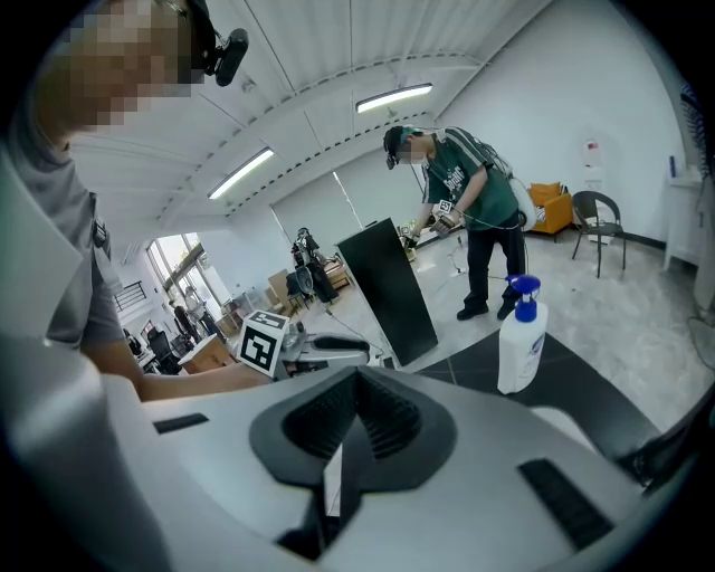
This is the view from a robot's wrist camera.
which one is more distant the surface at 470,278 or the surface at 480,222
The surface at 470,278 sits farther back.
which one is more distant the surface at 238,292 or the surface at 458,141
The surface at 238,292 sits farther back.
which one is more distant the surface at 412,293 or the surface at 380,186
The surface at 380,186 sits farther back.
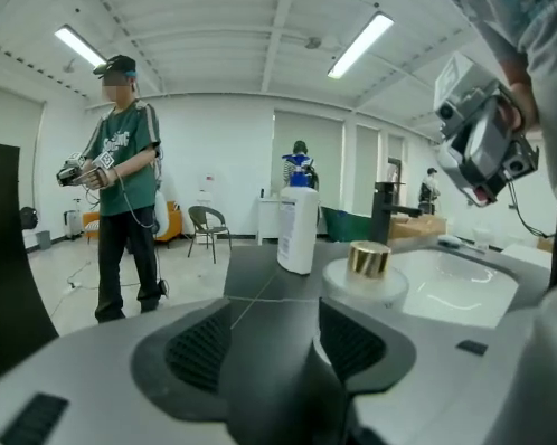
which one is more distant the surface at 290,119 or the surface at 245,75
The surface at 290,119 sits farther back.
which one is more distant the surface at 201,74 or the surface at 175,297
The surface at 201,74 sits farther back.
